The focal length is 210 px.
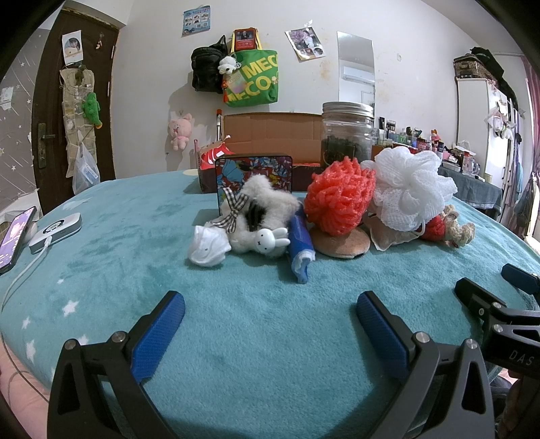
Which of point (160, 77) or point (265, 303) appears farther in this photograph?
point (160, 77)

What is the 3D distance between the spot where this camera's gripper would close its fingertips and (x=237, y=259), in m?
0.04

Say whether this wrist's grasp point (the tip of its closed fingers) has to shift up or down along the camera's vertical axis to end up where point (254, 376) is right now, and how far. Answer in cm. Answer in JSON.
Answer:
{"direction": "down", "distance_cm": 2.6}

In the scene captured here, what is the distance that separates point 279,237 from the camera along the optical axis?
13.7 centimetres

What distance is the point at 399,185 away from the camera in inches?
5.81

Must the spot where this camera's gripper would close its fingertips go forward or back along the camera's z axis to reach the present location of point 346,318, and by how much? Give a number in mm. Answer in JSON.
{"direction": "back", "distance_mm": 30}

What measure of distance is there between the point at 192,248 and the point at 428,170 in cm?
20.4

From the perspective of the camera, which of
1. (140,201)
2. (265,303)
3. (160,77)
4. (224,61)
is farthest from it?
(160,77)

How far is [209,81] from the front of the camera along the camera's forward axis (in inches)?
37.63

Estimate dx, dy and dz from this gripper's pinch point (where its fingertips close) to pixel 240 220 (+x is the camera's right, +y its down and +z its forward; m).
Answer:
(-0.022, -0.045, 0.021)

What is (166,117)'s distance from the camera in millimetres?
1171

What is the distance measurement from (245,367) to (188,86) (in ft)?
5.17

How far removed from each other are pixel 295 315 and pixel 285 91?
1.45m

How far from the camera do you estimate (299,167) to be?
0.28m

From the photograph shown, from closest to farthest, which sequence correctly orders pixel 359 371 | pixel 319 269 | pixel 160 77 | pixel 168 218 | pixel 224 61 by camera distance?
pixel 359 371, pixel 319 269, pixel 168 218, pixel 224 61, pixel 160 77

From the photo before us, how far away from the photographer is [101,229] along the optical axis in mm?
192

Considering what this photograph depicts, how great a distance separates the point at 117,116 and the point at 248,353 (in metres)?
1.85

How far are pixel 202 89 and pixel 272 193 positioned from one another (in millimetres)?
1316

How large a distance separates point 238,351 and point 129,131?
175.2 centimetres

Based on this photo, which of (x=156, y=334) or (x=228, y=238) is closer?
(x=156, y=334)

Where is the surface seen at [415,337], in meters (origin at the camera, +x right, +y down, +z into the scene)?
(0.058, 0.041, 0.060)

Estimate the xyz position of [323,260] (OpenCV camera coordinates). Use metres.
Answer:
(0.039, 0.019, 0.150)

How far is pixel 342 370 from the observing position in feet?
0.24

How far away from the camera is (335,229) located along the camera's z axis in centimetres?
14.6

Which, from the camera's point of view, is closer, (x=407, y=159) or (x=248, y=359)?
(x=248, y=359)

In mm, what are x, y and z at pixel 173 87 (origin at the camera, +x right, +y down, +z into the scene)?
(-685, -1034, 1068)

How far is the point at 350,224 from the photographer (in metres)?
0.14
